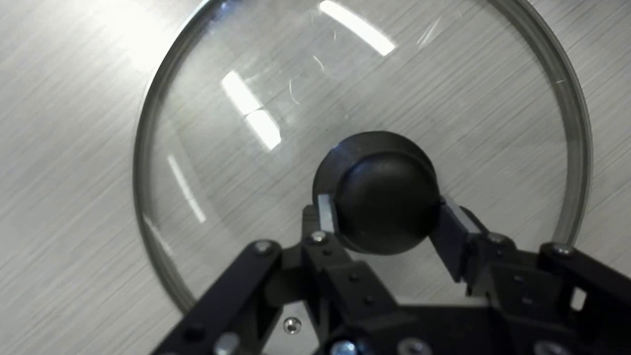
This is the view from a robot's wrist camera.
At what distance from the camera does the gray counter located at (x=63, y=221) appear? 21.0 cm.
At what distance from the camera does the point at (x=189, y=283) appear? 22.1 cm.
At what distance from the camera does the black knob located at (x=387, y=196) appear? 16.3 cm.
